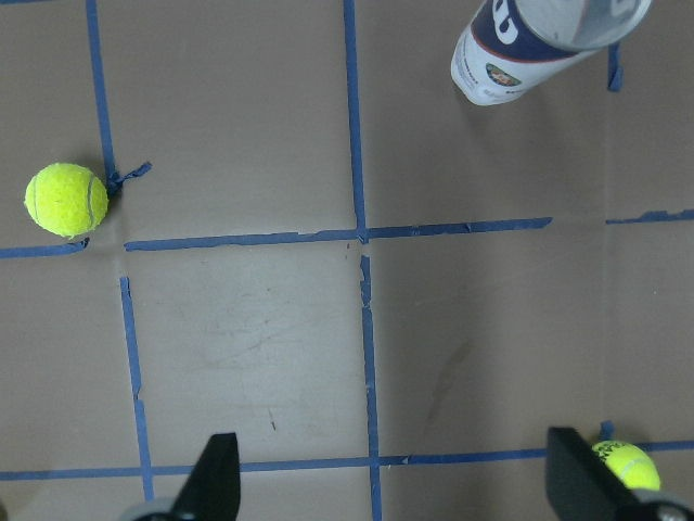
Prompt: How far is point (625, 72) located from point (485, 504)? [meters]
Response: 0.456 meters.

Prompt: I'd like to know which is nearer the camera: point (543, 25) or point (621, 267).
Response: Point (543, 25).

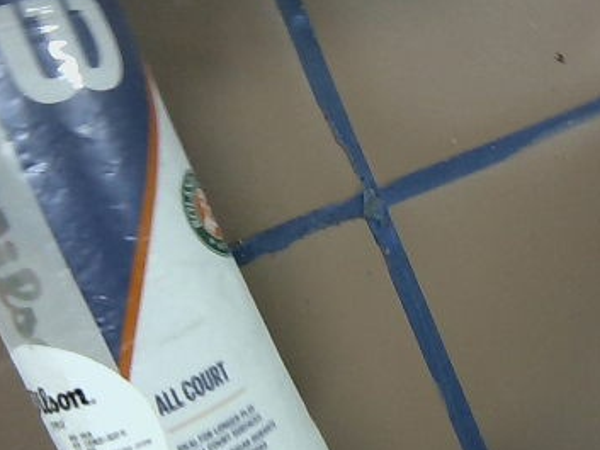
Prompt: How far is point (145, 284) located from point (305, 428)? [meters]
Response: 0.067 meters.

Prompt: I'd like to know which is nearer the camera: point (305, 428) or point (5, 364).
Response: Point (305, 428).

